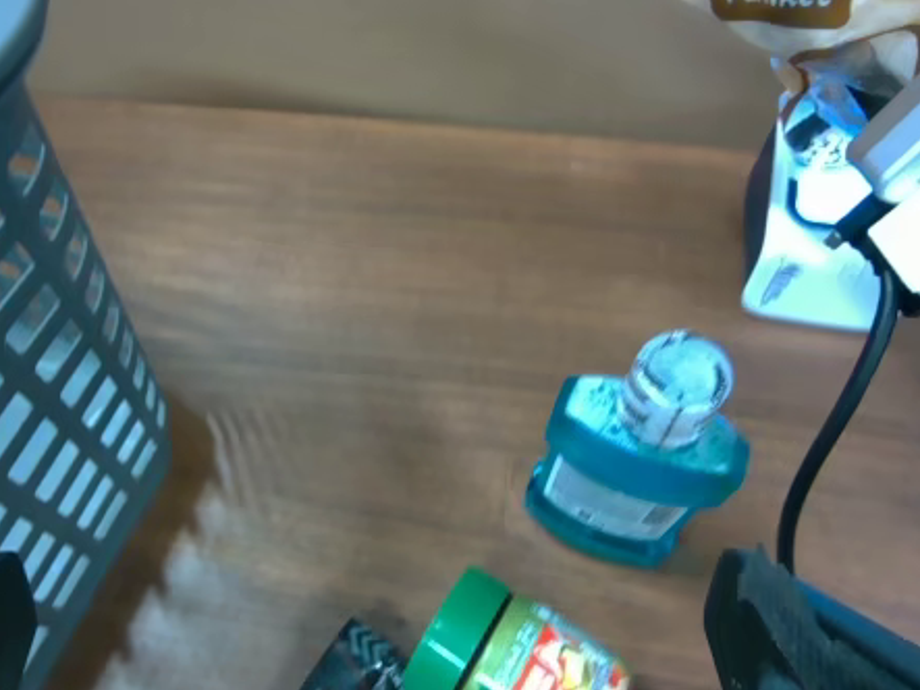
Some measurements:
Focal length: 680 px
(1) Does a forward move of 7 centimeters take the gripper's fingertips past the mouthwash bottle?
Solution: no
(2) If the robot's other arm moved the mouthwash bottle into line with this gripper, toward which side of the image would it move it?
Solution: left
